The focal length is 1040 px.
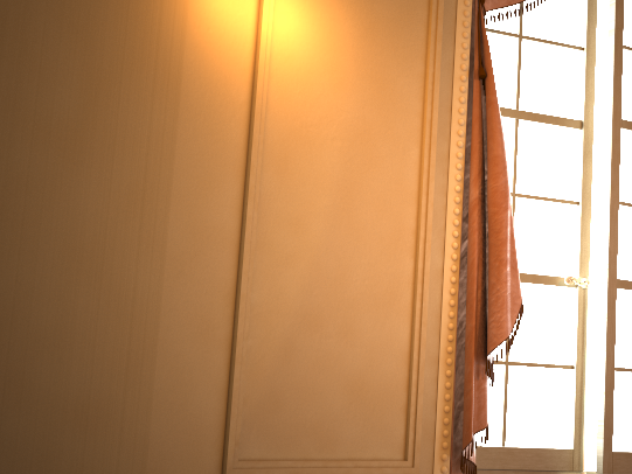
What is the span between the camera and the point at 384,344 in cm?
328

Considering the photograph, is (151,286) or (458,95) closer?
(151,286)

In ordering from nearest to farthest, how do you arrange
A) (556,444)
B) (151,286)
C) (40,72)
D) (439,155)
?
1. (40,72)
2. (151,286)
3. (439,155)
4. (556,444)

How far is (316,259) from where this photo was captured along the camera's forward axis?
3.16 meters

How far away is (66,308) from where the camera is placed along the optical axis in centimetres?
260

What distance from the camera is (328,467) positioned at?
10.2 ft

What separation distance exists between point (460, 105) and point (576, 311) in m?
0.93

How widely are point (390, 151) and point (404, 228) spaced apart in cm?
25

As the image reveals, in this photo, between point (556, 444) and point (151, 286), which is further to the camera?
point (556, 444)

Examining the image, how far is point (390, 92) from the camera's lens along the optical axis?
338cm

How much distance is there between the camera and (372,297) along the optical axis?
10.7 feet

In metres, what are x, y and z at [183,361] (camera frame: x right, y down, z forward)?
(-0.35, 0.33, 2.84)

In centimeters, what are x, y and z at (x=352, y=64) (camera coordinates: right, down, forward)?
(12, -55, 331)

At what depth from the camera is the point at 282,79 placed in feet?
10.3

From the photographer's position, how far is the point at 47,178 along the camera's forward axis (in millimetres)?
2576

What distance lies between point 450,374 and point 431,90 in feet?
3.10

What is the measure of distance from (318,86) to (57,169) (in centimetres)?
93

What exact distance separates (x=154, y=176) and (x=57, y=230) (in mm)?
327

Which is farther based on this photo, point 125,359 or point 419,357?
point 419,357

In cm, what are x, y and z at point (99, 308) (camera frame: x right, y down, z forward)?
(-53, 18, 267)

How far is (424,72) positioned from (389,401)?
1.09 metres

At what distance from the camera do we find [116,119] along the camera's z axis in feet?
8.98

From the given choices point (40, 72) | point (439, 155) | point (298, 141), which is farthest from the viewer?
point (439, 155)
